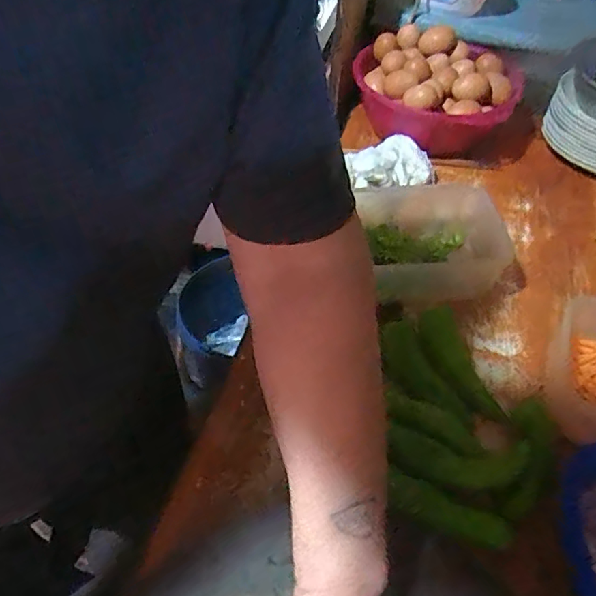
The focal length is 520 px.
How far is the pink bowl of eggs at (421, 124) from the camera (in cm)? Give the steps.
Edge pixels: (352, 77), (522, 95)
True size ≈ 27.0 cm
Size in the image = √((522 − 352)² + (95 − 77)²) = 171 px
Depth = focal length × true size ÷ size in the image = 520 × 27.0 ÷ 171 = 82.1 cm
